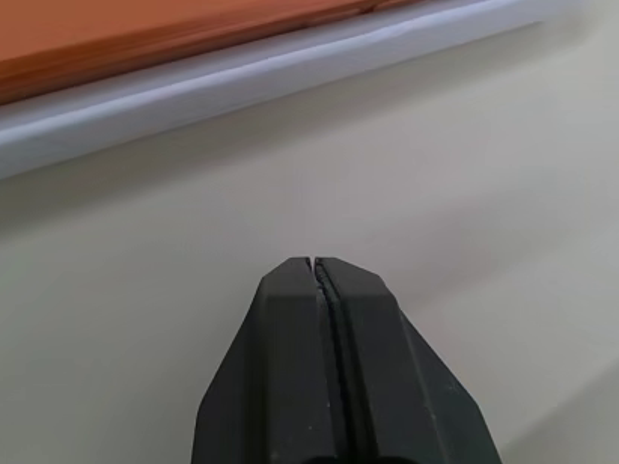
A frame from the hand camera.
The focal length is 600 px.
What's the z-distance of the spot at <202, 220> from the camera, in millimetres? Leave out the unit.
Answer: 101
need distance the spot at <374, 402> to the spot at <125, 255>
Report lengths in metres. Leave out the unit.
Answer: 0.052
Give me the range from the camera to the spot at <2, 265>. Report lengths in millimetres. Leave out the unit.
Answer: 87
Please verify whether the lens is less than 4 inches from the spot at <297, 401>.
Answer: Yes.
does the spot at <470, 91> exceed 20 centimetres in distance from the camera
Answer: No.
